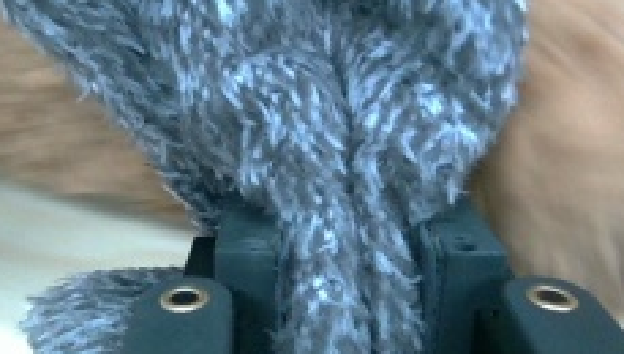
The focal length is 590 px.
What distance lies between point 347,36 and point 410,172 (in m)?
0.02

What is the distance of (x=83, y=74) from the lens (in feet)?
0.30

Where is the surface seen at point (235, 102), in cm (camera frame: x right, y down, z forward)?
(-1.1, -1.1, 8.4)

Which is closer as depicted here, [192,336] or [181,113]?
[192,336]

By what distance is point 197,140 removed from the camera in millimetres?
88

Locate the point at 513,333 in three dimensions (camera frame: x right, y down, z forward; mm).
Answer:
(23, 18, 69)

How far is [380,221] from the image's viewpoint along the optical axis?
0.272 feet

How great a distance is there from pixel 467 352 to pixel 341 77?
43 millimetres

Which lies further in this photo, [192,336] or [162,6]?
[162,6]

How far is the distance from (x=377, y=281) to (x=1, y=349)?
15.2cm

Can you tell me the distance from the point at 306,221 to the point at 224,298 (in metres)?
0.02

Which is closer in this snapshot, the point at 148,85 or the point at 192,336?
the point at 192,336

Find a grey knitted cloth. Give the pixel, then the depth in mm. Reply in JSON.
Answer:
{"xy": [320, 85], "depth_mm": 86}

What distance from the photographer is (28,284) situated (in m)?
0.19

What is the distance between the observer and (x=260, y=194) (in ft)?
0.28

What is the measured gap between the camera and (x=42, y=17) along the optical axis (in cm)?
8.8

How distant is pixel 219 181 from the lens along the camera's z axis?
0.298 ft

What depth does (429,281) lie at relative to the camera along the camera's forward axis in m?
0.08
